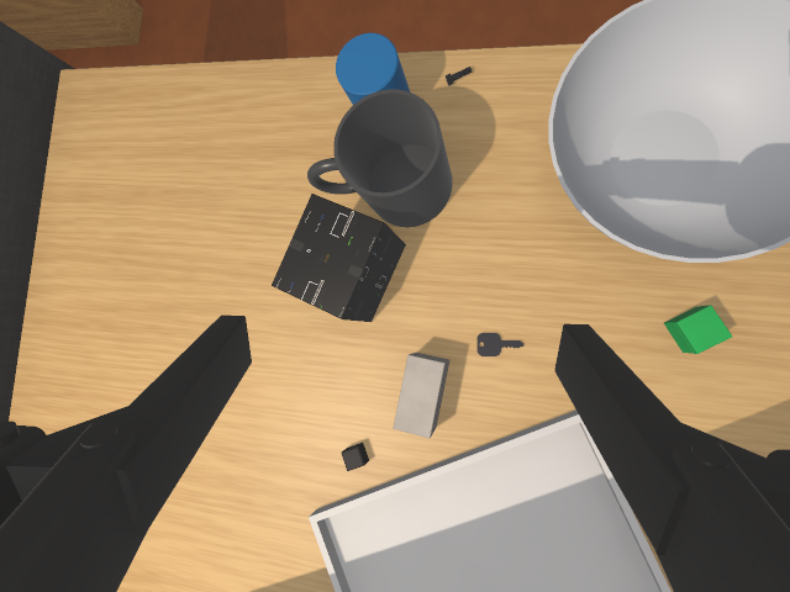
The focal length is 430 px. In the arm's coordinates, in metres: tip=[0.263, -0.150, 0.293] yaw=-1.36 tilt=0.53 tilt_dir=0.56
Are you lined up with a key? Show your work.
Key: pixel (494, 344)
Spot straight below the gripper: (465, 336)
Offset right in the image ≈ 0.025 m
Offset up in the image ≈ -0.006 m
Image right, in the arm's axes = (cos(yaw), sin(yaw)) = (cos(-1.36), sin(-1.36)) = (0.209, -0.978)
Image up, in the arm's axes = (-sin(yaw), cos(yaw)) = (0.978, 0.209)
Move = offset right × image right + offset up × image up = 0.025 × (0.209, -0.978) + (-0.006) × (0.978, 0.209) = (-0.001, -0.026) m
Goal = tip + move = (0.263, -0.150) + (-0.001, -0.026) = (0.262, -0.176) m
Length of the move = √((-0.001)² + (-0.026)²) = 0.026 m
Lined up (within 0.02 m)? 0.026 ≥ 0.02, so no
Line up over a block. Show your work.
Block: pixel (421, 394)
Spot straight below the gripper: (465, 336)
Offset right in the image ≈ -0.031 m
Offset up in the image ≈ -0.046 m
Image right, in the arm's axes = (cos(yaw), sin(yaw)) = (cos(-1.36), sin(-1.36)) = (0.209, -0.978)
Image up, in the arm's axes = (-sin(yaw), cos(yaw)) = (0.978, 0.209)
Move = offset right × image right + offset up × image up = -0.031 × (0.209, -0.978) + (-0.046) × (0.978, 0.209) = (-0.051, 0.021) m
Goal = tip + move = (0.263, -0.150) + (-0.051, 0.021) = (0.212, -0.129) m
Length of the move = √((-0.051)² + 0.021²) = 0.055 m
Lined up to begin with (within 0.02 m)? 0.055 ≥ 0.02, so no
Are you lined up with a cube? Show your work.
Cube: pixel (698, 329)
Spot straight below the gripper: (465, 336)
Offset right in the image ≈ 0.172 m
Offset up in the image ≈ 0.009 m
Image right, in the arm's axes = (cos(yaw), sin(yaw)) = (cos(-1.36), sin(-1.36)) = (0.209, -0.978)
Image up, in the arm's axes = (-sin(yaw), cos(yaw)) = (0.978, 0.209)
Move = offset right × image right + offset up × image up = 0.172 × (0.209, -0.978) + 0.009 × (0.978, 0.209) = (0.045, -0.166) m
Goal = tip + move = (0.263, -0.150) + (0.045, -0.166) = (0.308, -0.316) m
Length of the move = √(0.045² + (-0.166)²) = 0.172 m
Lined up (within 0.02 m)? 0.172 ≥ 0.02, so no
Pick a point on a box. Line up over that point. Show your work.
Box: pixel (340, 260)
Spot straight below the gripper: (465, 336)
Offset right in the image ≈ -0.089 m
Offset up in the image ≈ 0.055 m
Image right, in the arm's axes = (cos(yaw), sin(yaw)) = (cos(-1.36), sin(-1.36)) = (0.209, -0.978)
Image up, in the arm's axes = (-sin(yaw), cos(yaw)) = (0.978, 0.209)
Move = offset right × image right + offset up × image up = -0.089 × (0.209, -0.978) + 0.055 × (0.978, 0.209) = (0.035, 0.099) m
Goal = tip + move = (0.263, -0.150) + (0.035, 0.099) = (0.298, -0.051) m
Length of the move = √(0.035² + 0.099²) = 0.105 m
Lined up to begin with (within 0.02 m)? 0.105 ≥ 0.02, so no
